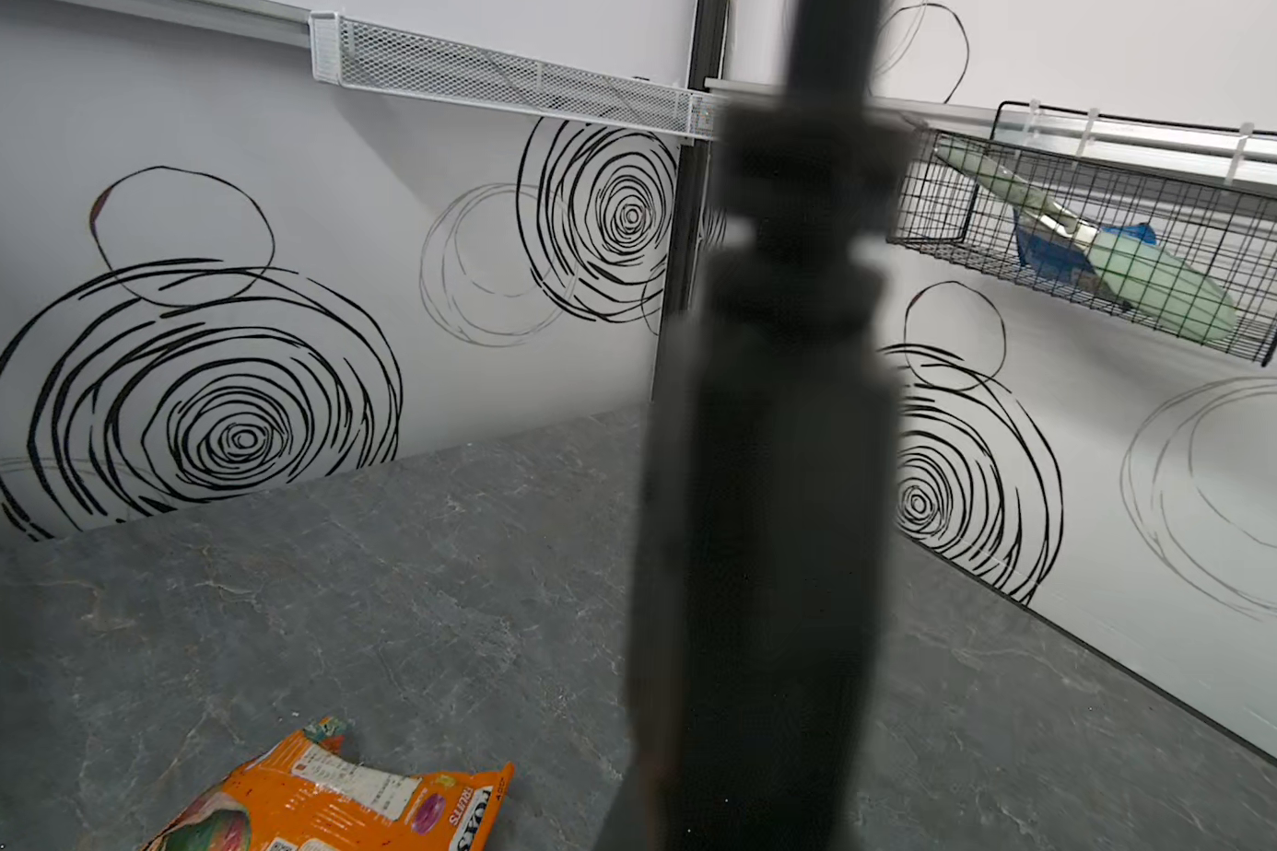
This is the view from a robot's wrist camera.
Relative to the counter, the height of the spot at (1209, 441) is 20 cm.
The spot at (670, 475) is 34 cm above the counter.
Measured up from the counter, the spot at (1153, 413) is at 20 cm.
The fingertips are 29 cm off the counter.
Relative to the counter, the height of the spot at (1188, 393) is 23 cm.
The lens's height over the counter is 37 cm.
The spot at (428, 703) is 0 cm above the counter.
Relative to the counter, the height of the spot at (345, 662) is 0 cm.
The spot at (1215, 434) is 21 cm above the counter.
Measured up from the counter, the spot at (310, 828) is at 5 cm.
